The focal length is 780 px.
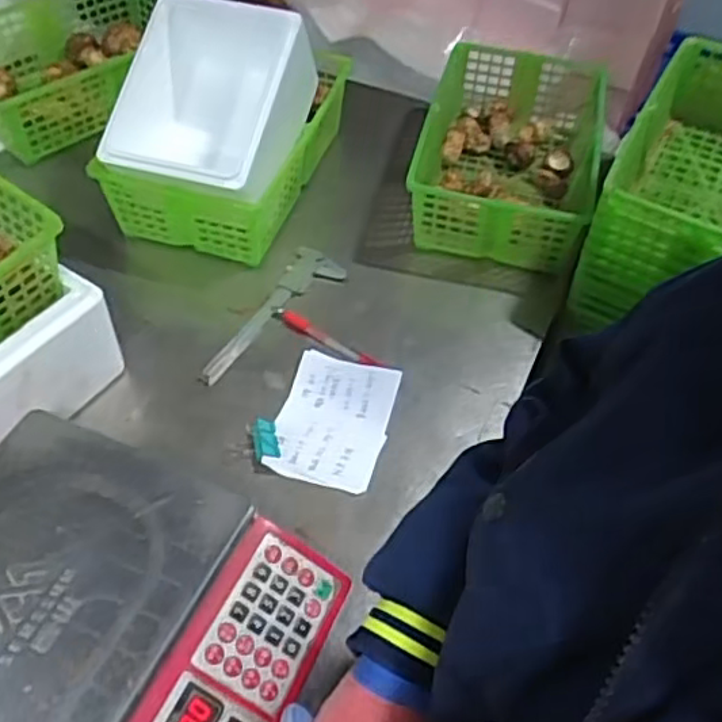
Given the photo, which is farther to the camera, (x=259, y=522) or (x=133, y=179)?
(x=133, y=179)

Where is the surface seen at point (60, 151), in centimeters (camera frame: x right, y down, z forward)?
(-39.8, -27.8, 104.0)

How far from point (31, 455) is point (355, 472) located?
28.8cm

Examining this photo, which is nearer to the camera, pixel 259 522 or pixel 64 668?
pixel 64 668

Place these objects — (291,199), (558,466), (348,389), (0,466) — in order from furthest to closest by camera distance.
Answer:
(291,199) → (348,389) → (0,466) → (558,466)

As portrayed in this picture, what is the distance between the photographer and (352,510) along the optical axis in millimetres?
719

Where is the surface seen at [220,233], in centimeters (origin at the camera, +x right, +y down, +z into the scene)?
(-16.0, -14.5, 89.0)

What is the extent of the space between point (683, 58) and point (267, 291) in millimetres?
569

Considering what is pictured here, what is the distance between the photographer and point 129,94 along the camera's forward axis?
0.874 m

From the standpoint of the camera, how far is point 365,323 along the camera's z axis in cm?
85.9

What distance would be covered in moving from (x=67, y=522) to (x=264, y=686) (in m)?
0.196

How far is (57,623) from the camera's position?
54.9cm

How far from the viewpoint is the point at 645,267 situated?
0.820m

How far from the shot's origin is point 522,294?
90.1 centimetres

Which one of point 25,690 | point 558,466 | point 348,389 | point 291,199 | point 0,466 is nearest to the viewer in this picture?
point 558,466

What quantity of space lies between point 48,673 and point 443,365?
0.479 m

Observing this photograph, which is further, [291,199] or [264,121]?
[291,199]

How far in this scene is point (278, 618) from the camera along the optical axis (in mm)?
607

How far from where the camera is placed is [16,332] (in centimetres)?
68.6

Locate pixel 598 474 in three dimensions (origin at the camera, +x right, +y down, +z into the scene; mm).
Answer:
(86, 41, 279)

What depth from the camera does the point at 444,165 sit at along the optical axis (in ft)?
3.337

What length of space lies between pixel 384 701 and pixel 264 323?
51.6 centimetres

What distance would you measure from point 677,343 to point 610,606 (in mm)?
101
